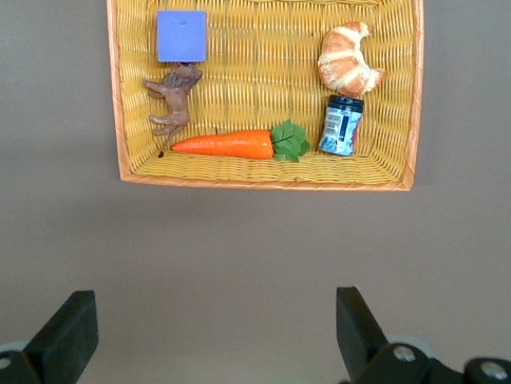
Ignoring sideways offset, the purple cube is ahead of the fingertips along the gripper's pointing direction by 35.9 cm.
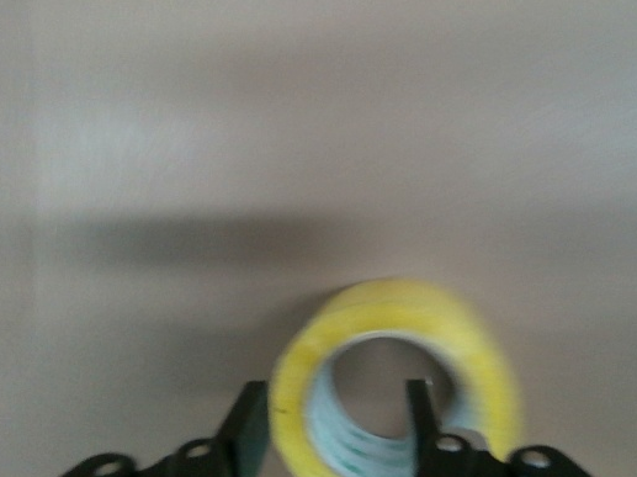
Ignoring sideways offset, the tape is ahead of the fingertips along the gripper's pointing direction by 5.3 cm.
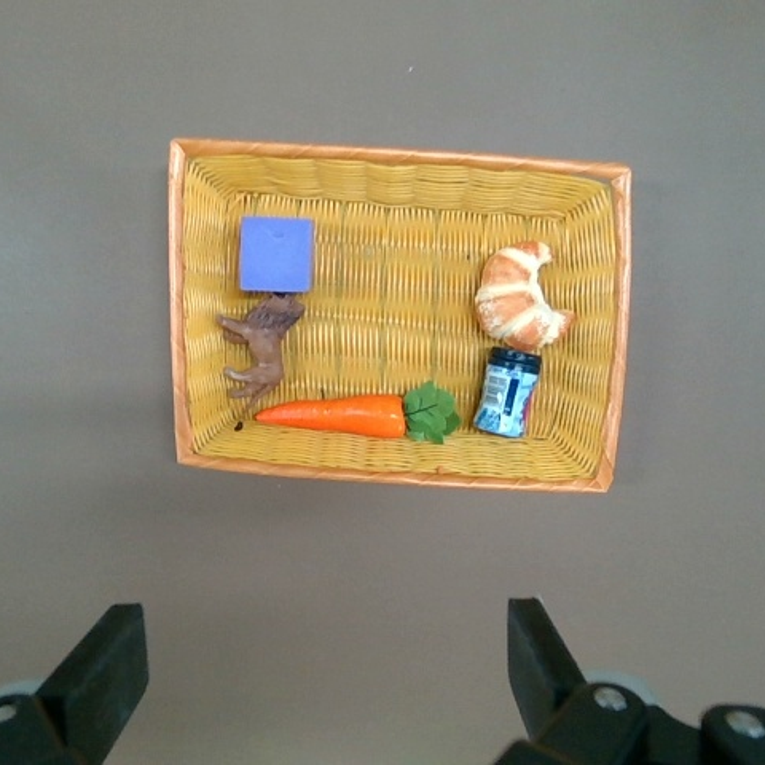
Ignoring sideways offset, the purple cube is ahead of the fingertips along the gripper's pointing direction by 37.2 cm.
